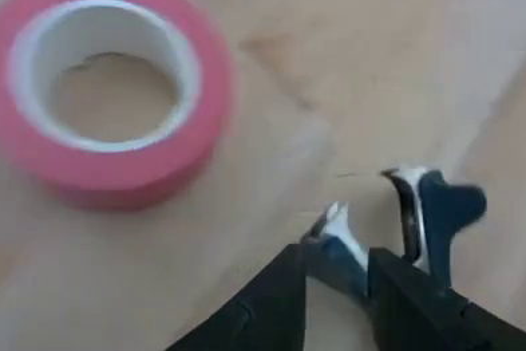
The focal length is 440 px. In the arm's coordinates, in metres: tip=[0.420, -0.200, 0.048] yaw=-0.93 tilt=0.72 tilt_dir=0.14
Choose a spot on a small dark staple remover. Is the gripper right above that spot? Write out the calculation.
Small dark staple remover: at (407, 216)
Where the gripper would land: (294, 273)
Error right in the image ≈ 0.031 m
Error up in the image ≈ 0.017 m
Image right, in the arm's axes = (cos(yaw), sin(yaw)) = (cos(-0.93), sin(-0.93)) = (0.598, -0.802)
Image up, in the arm's axes = (-sin(yaw), cos(yaw)) = (0.802, 0.598)
Move = error right * image right + error up * image up = 0.031 * (0.598, -0.802) + 0.017 * (0.802, 0.598) = (0.032, -0.015) m
New position = tip + move = (0.420, -0.200) + (0.032, -0.015) = (0.452, -0.215) m
Distance to move = sqrt(0.032^2 + (-0.015)^2) = 0.035 m
Lined up (within 0.02 m)? 0.035 >= 0.02, so no
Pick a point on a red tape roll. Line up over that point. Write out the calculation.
Red tape roll: at (103, 81)
Where the gripper would land: (294, 273)
Error right in the image ≈ -0.061 m
Error up in the image ≈ 0.057 m
Image right, in the arm's axes = (cos(yaw), sin(yaw)) = (cos(-0.93), sin(-0.93)) = (0.598, -0.802)
Image up, in the arm's axes = (-sin(yaw), cos(yaw)) = (0.802, 0.598)
Move = error right * image right + error up * image up = -0.061 * (0.598, -0.802) + 0.057 * (0.802, 0.598) = (0.009, 0.083) m
New position = tip + move = (0.420, -0.200) + (0.009, 0.083) = (0.429, -0.117) m
Distance to move = sqrt(0.009^2 + 0.083^2) = 0.083 m
Lined up before moving (within 0.02 m)? 0.083 >= 0.02, so no
